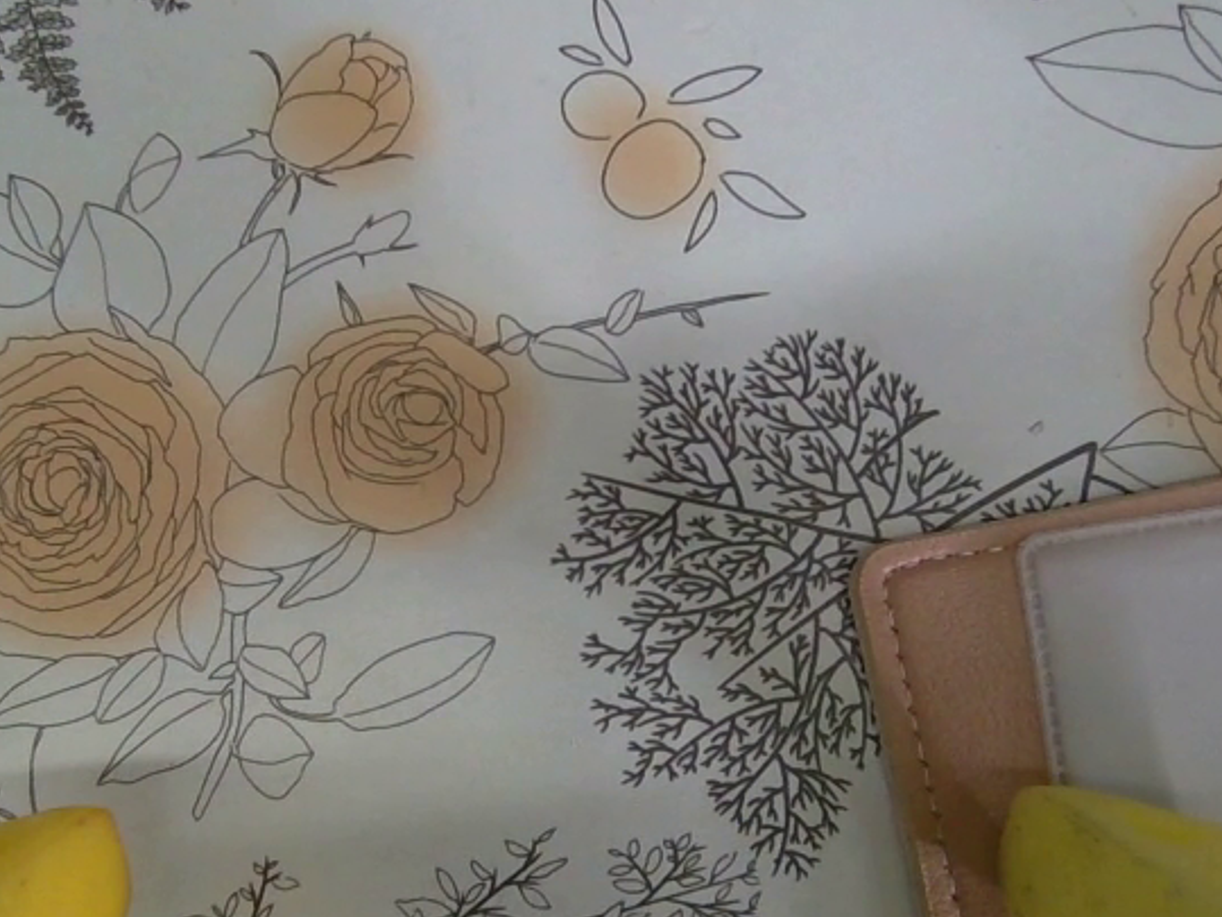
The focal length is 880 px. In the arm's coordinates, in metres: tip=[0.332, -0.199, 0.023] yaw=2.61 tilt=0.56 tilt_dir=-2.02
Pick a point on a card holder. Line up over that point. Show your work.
Card holder: pixel (992, 709)
Where the gripper would land: (563, 826)
Offset right in the image ≈ 0.048 m
Offset up in the image ≈ 0.013 m
Image right, in the arm's axes = (cos(yaw), sin(yaw)) = (cos(2.61), sin(2.61)) = (-0.862, 0.507)
Image up, in the arm's axes = (-sin(yaw), cos(yaw)) = (-0.507, -0.862)
Move = offset right × image right + offset up × image up = 0.048 × (-0.862, 0.507) + 0.013 × (-0.507, -0.862) = (-0.048, 0.013) m
Target = tip + move = (0.332, -0.199) + (-0.048, 0.013) = (0.284, -0.186) m
Distance to move = √((-0.048)² + 0.013²) = 0.050 m
Lined up before moving (within 0.02 m)? 0.050 ≥ 0.02, so no
